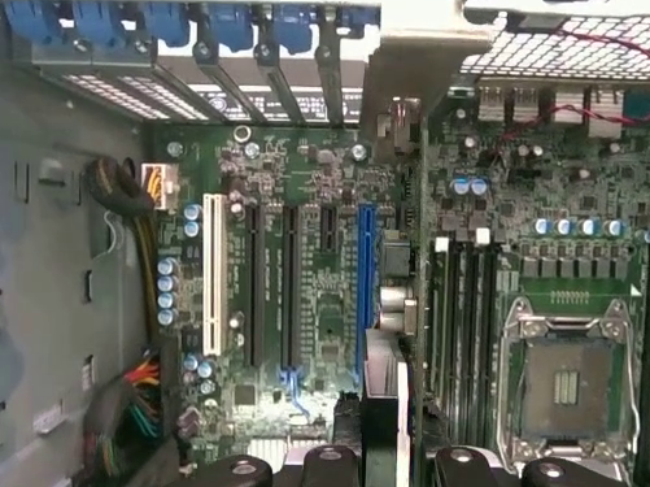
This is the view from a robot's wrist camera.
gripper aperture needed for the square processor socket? 49mm
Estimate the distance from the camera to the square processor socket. 290mm
